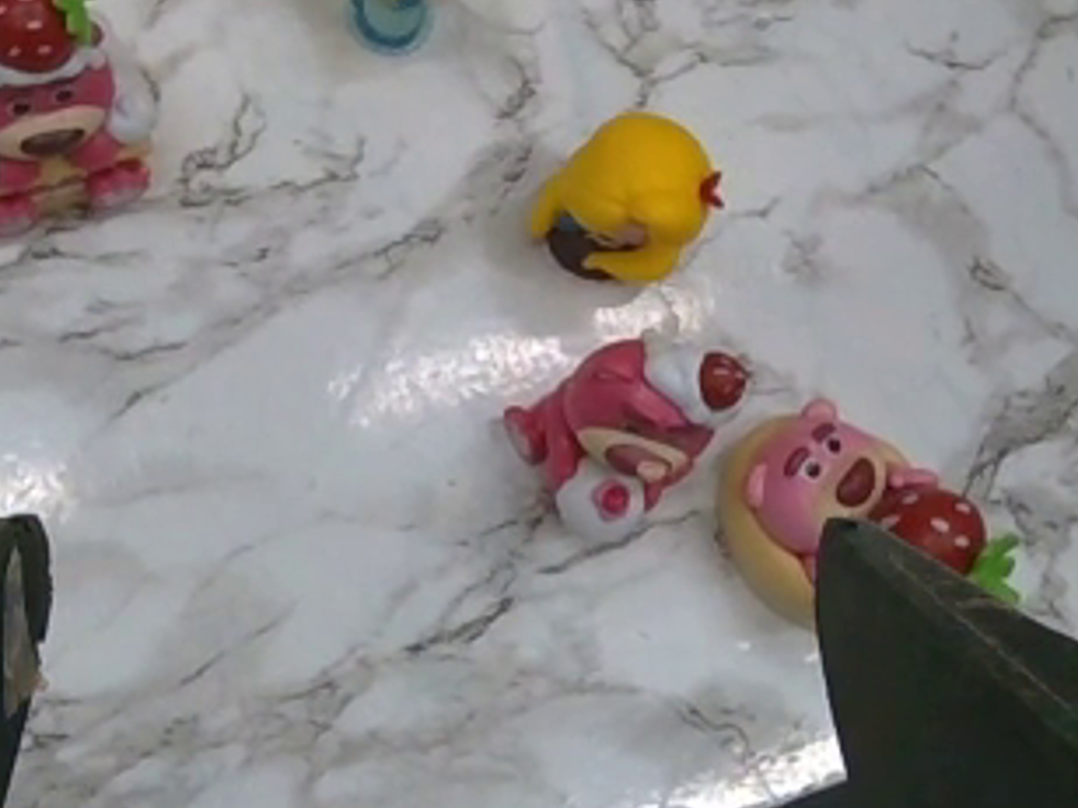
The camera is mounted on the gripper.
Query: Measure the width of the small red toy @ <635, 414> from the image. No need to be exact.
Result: 4 cm.
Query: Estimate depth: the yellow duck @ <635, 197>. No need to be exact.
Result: 33 cm.
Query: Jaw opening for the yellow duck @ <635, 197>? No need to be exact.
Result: 3 cm.
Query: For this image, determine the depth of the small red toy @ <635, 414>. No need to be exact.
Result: 32 cm.
